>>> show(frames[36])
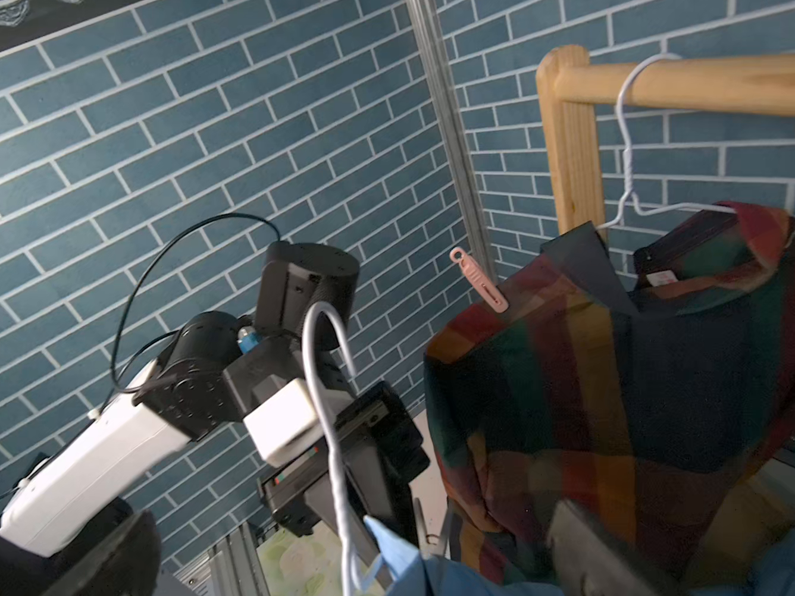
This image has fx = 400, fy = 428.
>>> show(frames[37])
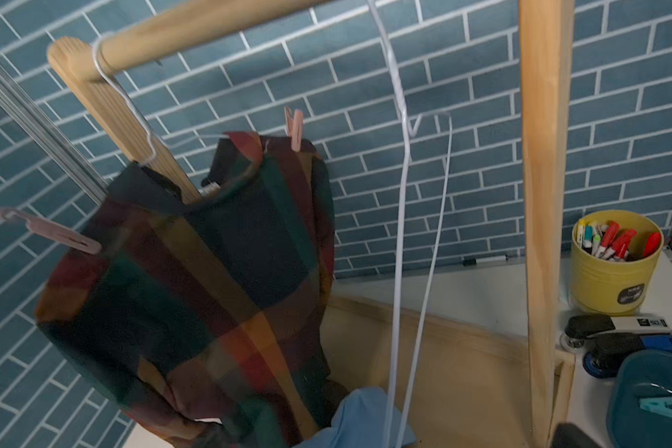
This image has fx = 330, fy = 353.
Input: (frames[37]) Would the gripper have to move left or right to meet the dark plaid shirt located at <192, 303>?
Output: left
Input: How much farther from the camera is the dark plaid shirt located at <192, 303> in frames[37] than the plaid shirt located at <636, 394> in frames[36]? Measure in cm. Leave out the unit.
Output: 5.7
